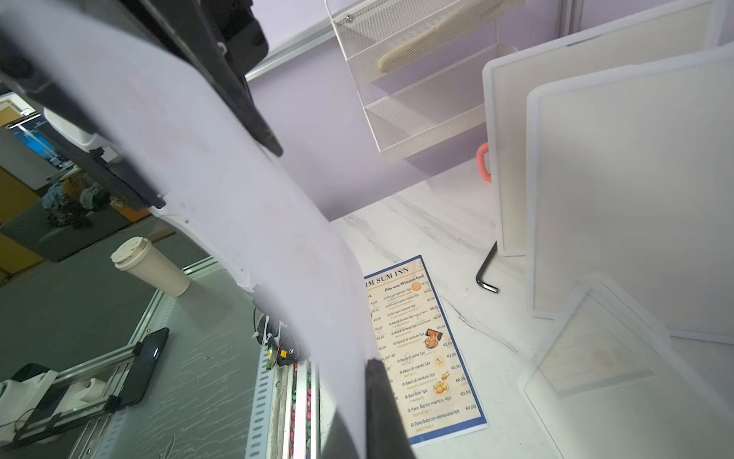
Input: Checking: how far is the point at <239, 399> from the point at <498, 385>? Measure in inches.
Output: 17.9in
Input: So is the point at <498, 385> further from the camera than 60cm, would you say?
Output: Nope
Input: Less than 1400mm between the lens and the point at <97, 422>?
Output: Yep
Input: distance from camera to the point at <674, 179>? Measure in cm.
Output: 27.1cm
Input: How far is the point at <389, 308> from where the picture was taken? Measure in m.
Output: 0.518m
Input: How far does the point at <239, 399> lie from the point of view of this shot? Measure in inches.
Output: 19.9in
